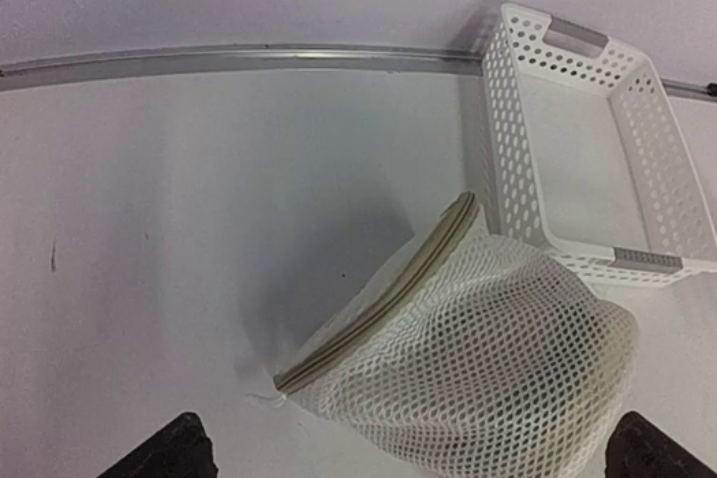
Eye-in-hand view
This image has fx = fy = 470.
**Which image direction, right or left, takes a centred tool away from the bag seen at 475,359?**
Left.

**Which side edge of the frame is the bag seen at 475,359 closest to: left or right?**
Right.

